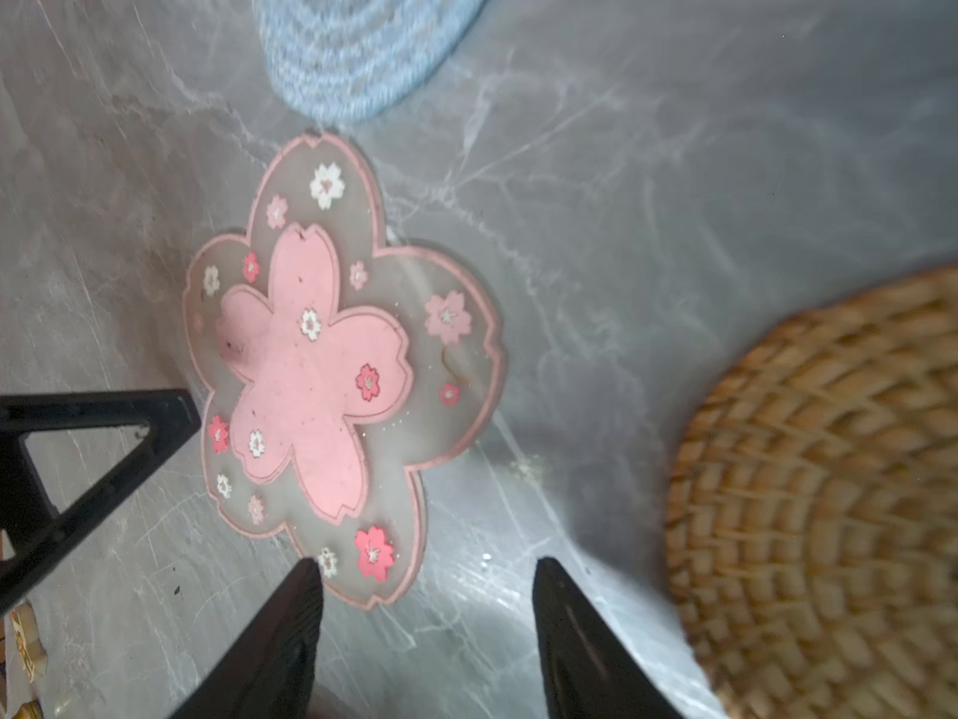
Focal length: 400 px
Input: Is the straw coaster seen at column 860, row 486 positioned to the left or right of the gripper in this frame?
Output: right
